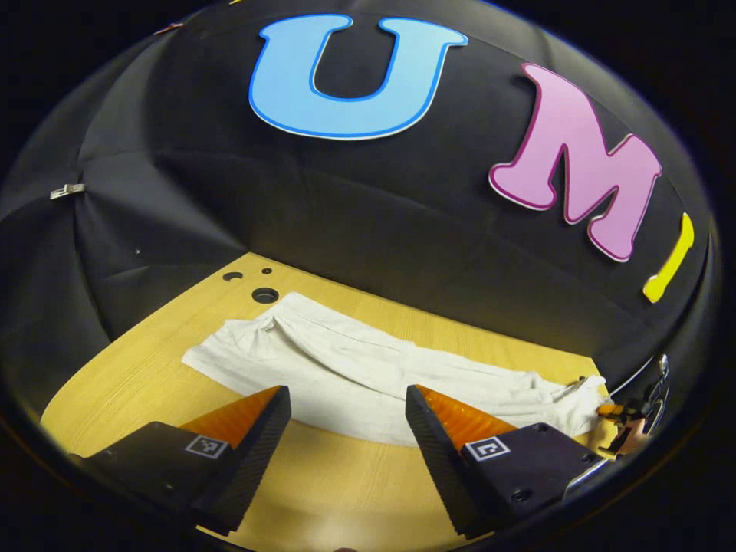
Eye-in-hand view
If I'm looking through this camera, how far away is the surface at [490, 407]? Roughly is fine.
About 32 cm.

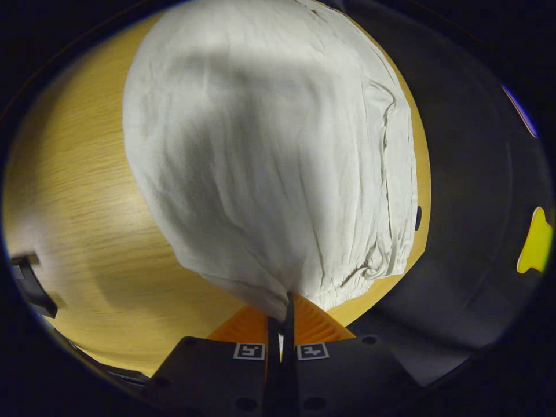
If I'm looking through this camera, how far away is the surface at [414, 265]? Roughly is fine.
About 41 cm.

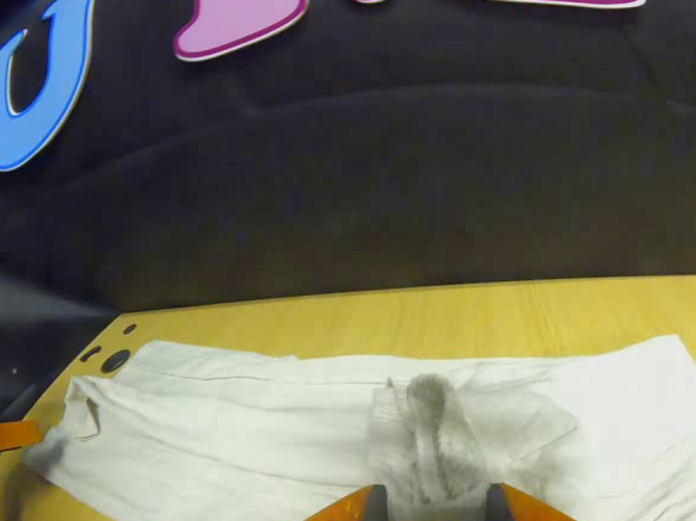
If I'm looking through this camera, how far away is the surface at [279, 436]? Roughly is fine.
About 27 cm.

